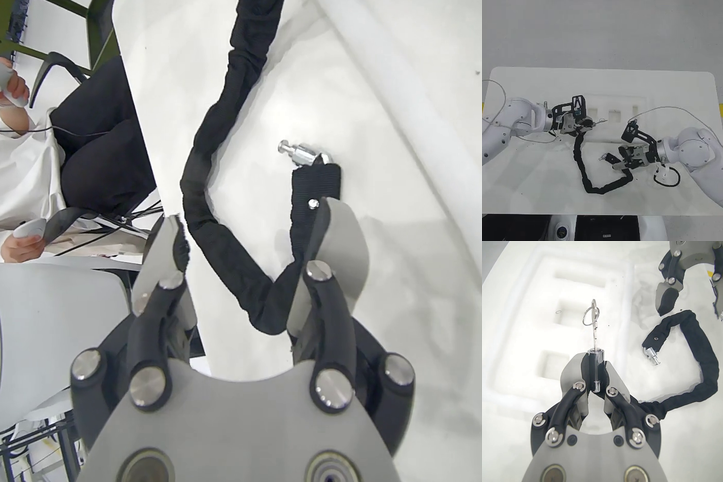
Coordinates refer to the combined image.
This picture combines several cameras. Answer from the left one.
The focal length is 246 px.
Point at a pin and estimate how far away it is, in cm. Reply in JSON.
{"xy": [299, 155], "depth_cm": 18.1}
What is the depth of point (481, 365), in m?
0.12
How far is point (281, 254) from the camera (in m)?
0.21
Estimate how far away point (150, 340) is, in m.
0.07
